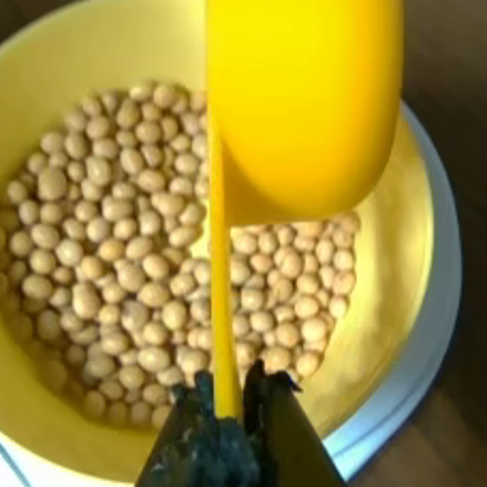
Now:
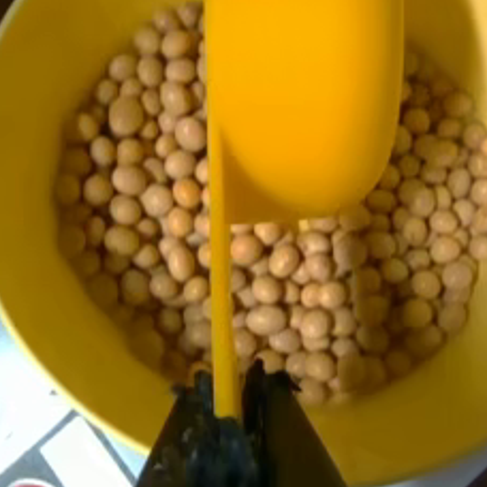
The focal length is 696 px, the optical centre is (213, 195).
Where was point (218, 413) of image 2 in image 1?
on the gripper
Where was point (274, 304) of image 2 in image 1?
[161, 345]
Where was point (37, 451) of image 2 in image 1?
out of view
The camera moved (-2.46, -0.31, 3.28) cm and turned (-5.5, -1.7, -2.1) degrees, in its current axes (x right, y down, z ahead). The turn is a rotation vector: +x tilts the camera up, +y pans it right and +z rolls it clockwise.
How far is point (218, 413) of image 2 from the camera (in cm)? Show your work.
Same point in image 1: it moves with the camera, so can't triangulate
Depth by eye ≈ 8.4 cm
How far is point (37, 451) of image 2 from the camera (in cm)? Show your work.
Same point in image 1: out of view, so can't triangulate
Depth by eye ≈ 17.0 cm
